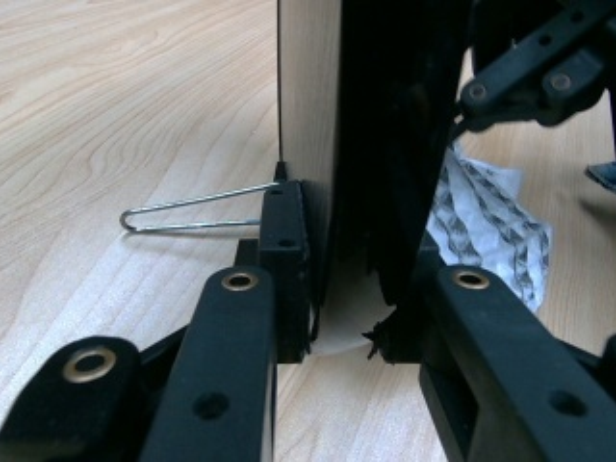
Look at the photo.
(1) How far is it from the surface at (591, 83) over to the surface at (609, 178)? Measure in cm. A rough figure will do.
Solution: 17
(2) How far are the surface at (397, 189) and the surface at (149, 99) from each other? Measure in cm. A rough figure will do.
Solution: 23
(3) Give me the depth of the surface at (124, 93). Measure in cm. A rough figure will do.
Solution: 25
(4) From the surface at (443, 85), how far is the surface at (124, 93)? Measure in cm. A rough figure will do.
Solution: 25
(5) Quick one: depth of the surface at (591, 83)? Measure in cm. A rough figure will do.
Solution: 12
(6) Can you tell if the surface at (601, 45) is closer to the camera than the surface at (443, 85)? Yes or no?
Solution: no
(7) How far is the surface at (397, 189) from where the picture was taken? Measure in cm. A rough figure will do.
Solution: 7
